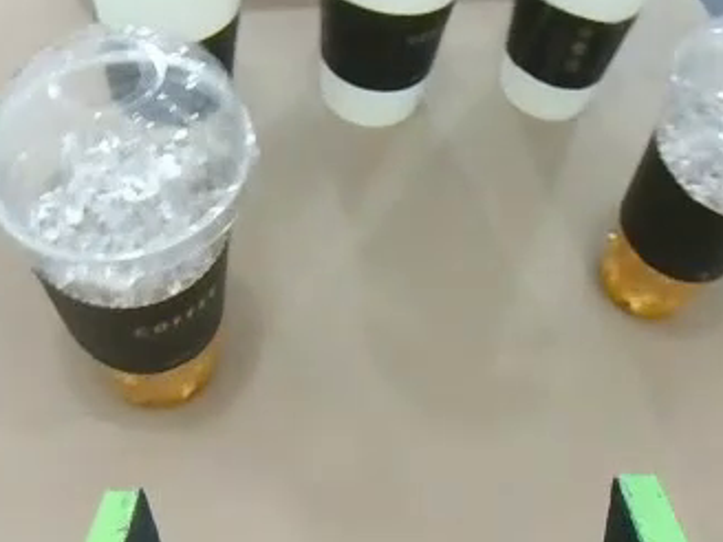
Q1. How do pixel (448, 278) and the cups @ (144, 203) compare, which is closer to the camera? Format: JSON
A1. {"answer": "cups @ (144, 203)"}

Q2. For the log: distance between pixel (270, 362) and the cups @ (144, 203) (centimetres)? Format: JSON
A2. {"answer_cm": 15.8}

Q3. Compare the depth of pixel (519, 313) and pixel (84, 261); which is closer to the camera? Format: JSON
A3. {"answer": "pixel (84, 261)"}

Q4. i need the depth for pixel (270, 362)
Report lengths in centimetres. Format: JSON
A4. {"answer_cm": 37.6}

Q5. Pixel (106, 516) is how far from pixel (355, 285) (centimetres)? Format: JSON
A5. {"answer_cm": 29.5}

